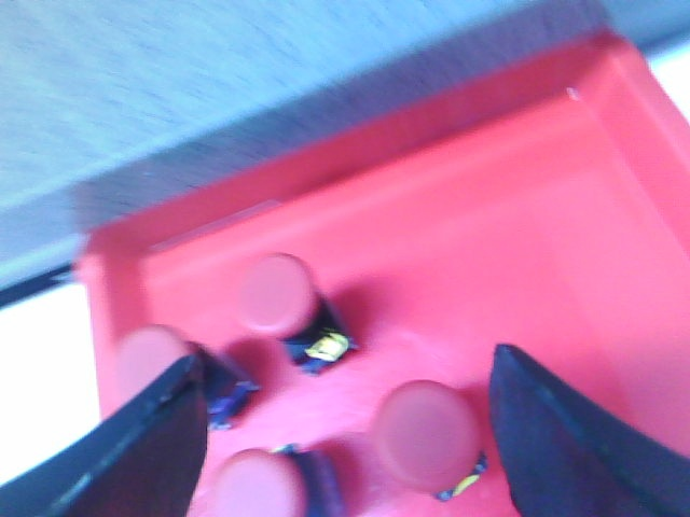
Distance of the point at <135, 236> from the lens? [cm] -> 30.8 cm
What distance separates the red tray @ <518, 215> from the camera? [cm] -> 29.2 cm
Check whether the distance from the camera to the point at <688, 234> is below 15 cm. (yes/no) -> no
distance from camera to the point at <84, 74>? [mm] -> 268 mm
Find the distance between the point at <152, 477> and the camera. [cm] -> 8.5 cm
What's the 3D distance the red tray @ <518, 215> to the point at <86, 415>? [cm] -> 26.8 cm
